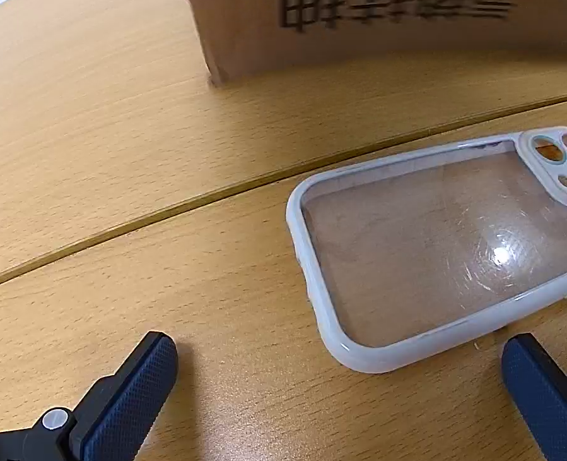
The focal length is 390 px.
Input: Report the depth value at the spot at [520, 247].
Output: Approximately 12.5 centimetres.
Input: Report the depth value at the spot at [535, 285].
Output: Approximately 11.5 centimetres.
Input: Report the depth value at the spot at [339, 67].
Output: Approximately 20.2 centimetres.
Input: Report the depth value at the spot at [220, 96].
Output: Approximately 19.7 centimetres.
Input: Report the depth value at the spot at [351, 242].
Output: Approximately 13.6 centimetres.
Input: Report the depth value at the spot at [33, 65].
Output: Approximately 26.9 centimetres.
